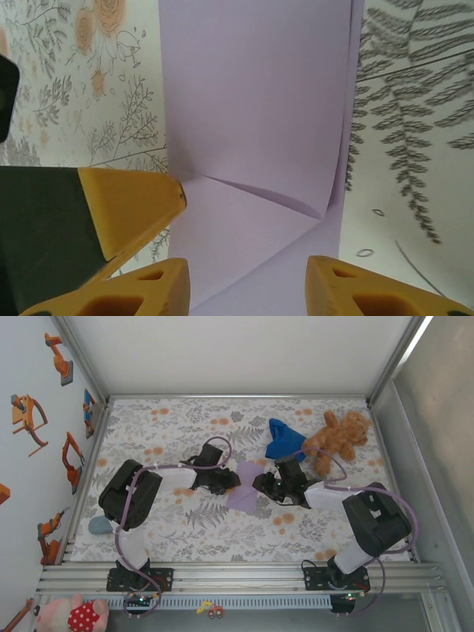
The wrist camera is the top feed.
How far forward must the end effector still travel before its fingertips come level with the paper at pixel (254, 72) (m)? 0.060
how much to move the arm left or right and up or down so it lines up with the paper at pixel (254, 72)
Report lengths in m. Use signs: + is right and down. (+0.003, -0.041)
